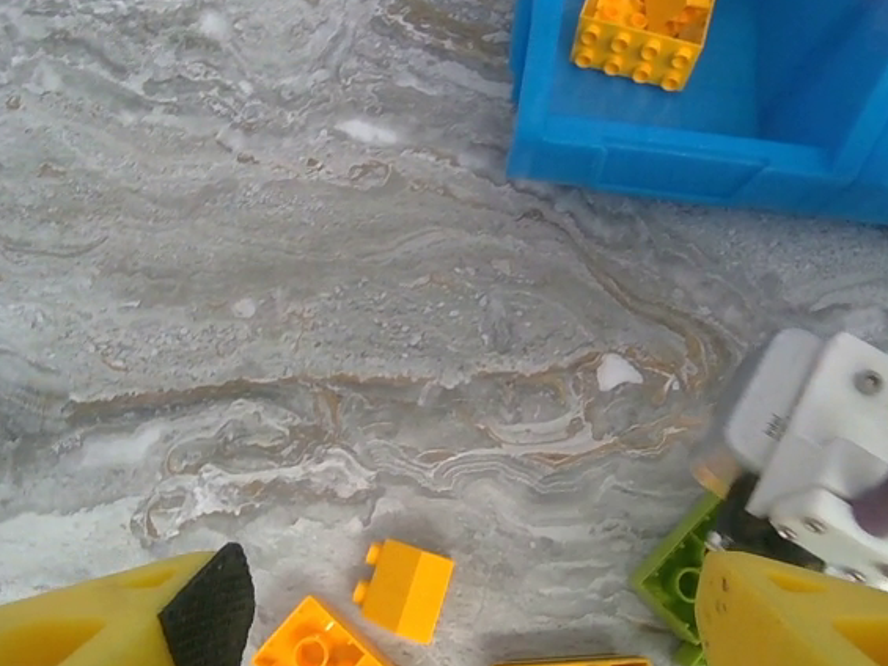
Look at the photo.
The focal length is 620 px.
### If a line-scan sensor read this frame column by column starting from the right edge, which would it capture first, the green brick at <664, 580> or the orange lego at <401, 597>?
The green brick.

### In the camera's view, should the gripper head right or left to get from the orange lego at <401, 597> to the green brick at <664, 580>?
Right.

